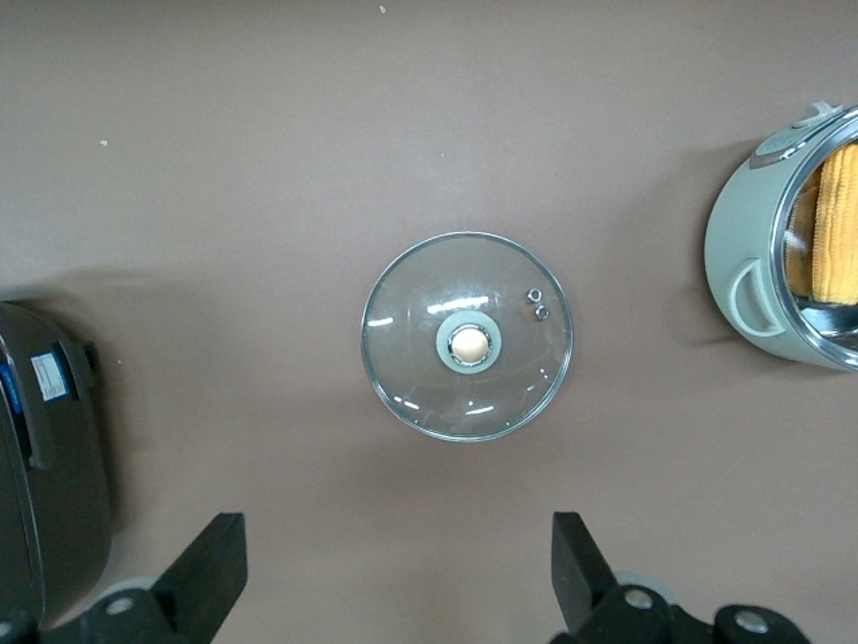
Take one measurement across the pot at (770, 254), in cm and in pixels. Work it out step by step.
Actual size ≈ 22.5 cm
Opposite edges: (780, 129), (780, 356)
Size in the image = 356 - 129 = 227 px
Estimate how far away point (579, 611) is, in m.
0.123
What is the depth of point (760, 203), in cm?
46.9
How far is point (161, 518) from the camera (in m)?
0.621
